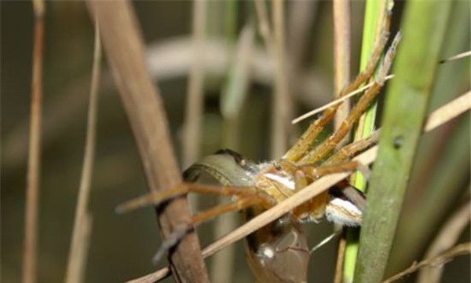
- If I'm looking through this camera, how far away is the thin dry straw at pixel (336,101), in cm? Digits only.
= 16.1
